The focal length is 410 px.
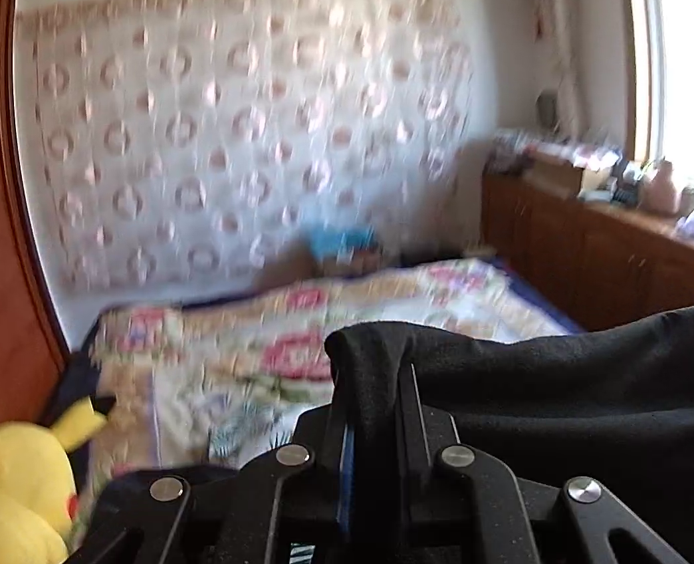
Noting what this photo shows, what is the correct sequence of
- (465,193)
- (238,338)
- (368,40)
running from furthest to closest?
(465,193) → (368,40) → (238,338)

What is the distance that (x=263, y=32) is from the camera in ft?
5.253

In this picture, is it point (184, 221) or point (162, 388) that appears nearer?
point (162, 388)

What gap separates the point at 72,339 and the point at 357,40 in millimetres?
2105

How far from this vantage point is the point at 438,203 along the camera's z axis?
206.6 centimetres

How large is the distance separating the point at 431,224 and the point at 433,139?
0.441 meters

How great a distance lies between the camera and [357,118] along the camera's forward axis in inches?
72.65

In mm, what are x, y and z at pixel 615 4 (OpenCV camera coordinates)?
(1258, -1343, 1323)

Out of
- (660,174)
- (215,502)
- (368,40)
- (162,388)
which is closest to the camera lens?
(215,502)

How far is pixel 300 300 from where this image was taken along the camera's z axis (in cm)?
131.3

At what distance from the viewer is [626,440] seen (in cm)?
11.6

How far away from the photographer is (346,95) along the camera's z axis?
1.794 meters

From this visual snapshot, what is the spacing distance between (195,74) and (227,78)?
0.151 metres

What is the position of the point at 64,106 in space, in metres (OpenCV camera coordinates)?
(-1.320, -0.794, 1.441)

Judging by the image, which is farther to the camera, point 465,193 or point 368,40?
point 465,193

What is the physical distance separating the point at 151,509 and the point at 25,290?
112.7cm

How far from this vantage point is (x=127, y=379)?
3.034 feet

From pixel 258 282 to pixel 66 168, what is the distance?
1131mm

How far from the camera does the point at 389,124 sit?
188.2 centimetres

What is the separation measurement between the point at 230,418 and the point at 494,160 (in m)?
1.825

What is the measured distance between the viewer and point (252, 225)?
1.903m

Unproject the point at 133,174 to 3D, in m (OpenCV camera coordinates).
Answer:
(-0.988, -0.486, 1.676)

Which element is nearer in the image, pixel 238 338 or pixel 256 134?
pixel 238 338
